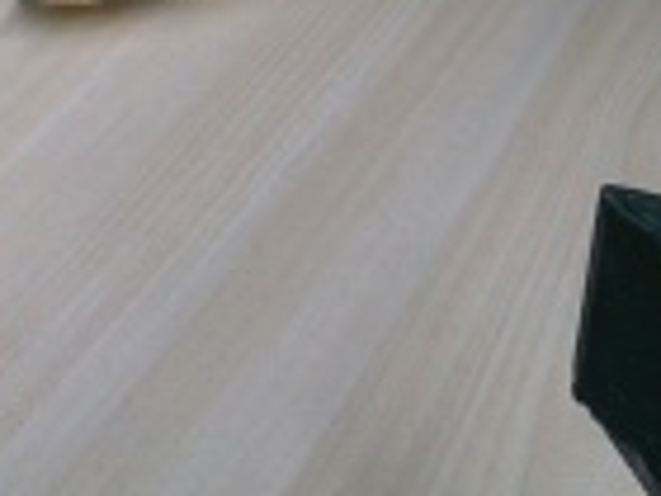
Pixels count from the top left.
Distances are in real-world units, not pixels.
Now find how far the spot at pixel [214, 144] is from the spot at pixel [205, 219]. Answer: 1.9 centimeters
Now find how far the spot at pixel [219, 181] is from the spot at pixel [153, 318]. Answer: 3.4 centimeters
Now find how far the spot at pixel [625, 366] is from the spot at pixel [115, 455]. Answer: 9.2 centimeters
